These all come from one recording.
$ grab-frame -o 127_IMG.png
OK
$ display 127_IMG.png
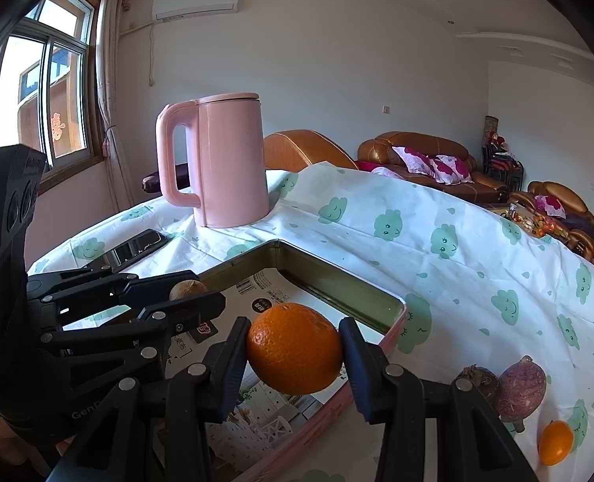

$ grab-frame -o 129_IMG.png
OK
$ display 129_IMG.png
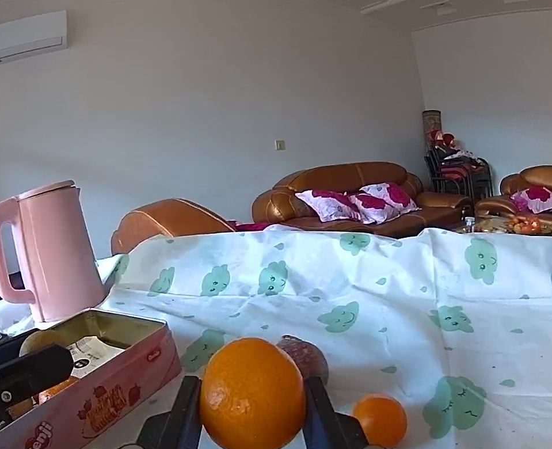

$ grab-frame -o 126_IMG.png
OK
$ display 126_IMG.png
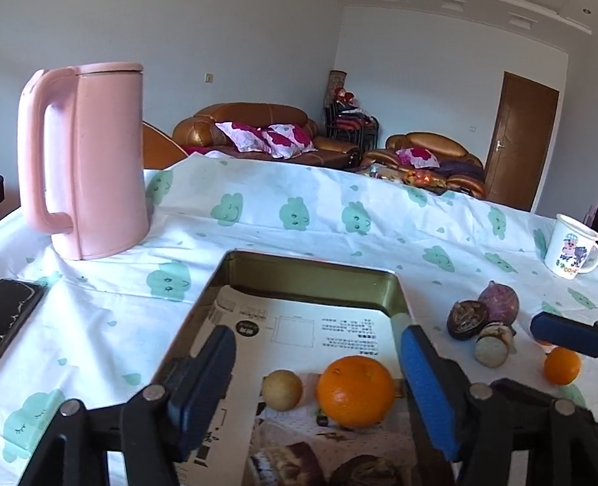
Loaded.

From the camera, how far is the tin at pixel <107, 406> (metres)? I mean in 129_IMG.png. 0.22 meters
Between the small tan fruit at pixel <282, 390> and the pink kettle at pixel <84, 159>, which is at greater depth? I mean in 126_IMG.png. the pink kettle
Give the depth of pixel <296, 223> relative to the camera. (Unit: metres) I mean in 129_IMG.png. 2.58 meters
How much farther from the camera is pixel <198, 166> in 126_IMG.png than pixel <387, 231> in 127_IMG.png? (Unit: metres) 0.09 meters
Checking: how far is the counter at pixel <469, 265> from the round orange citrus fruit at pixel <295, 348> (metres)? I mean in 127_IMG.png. 0.31 meters
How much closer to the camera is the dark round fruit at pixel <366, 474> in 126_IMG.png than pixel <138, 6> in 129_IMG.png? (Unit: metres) 2.26 meters
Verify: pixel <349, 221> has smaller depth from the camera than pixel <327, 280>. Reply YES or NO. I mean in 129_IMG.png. NO
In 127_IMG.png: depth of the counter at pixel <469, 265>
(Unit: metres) 0.28 meters
